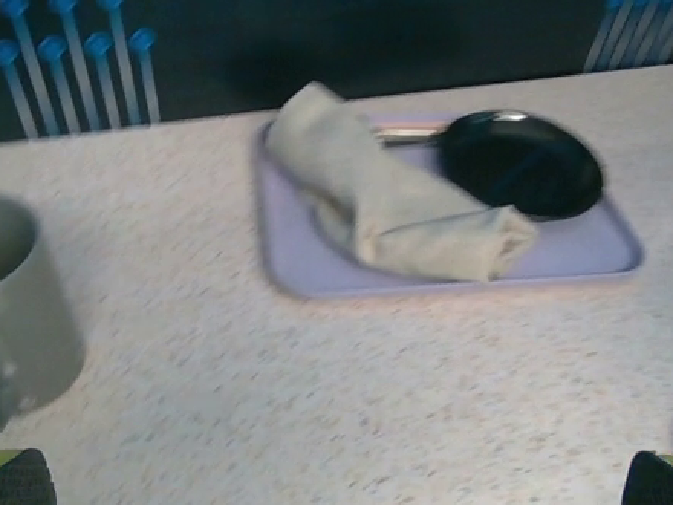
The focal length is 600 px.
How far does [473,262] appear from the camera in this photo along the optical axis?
429mm

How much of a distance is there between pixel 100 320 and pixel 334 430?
18.1cm

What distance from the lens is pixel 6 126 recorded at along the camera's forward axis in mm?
530

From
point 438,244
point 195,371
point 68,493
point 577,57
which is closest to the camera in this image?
point 68,493

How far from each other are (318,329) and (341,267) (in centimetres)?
6.0

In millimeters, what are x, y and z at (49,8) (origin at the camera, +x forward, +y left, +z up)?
(476, 230, 196)

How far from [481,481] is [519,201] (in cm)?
25.3

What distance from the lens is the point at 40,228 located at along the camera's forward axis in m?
0.312

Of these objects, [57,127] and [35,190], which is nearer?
[35,190]

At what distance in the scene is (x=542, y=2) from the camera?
2.046ft

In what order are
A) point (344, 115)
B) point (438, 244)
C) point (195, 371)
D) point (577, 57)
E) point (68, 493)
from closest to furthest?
point (68, 493) → point (195, 371) → point (438, 244) → point (344, 115) → point (577, 57)

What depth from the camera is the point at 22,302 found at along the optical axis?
0.301m

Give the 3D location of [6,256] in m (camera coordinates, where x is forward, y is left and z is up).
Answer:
(0.331, 0.186, -0.002)

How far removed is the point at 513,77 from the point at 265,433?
1.660ft

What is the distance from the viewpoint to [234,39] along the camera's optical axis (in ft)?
1.783

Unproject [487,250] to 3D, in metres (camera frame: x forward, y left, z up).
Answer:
(0.424, -0.107, 0.002)

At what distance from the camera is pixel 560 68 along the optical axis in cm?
69.3

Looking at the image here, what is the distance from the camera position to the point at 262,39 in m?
0.552

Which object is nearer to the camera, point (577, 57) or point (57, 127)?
point (57, 127)

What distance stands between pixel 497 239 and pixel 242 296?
189 mm

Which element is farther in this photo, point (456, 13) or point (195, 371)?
point (456, 13)

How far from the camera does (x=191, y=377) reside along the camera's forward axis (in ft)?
1.273

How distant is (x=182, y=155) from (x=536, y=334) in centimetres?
34.0
